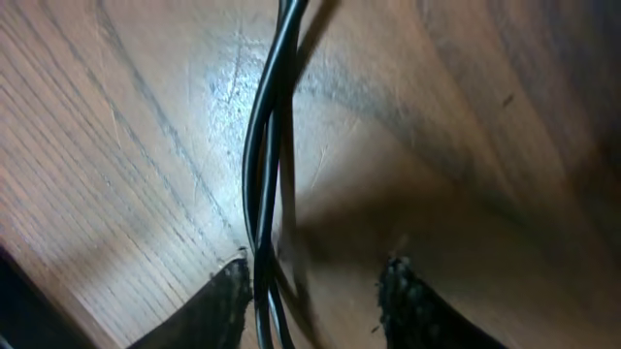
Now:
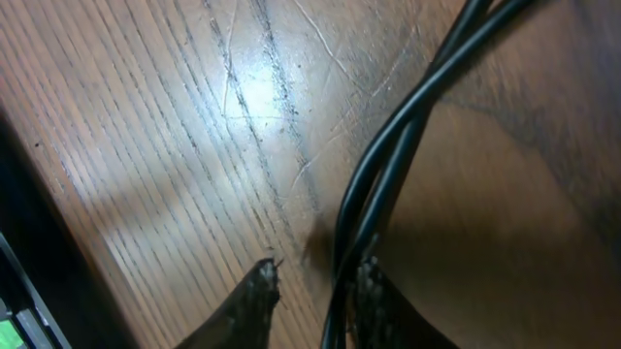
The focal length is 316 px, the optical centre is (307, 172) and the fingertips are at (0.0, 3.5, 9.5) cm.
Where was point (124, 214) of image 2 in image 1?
[82, 269]
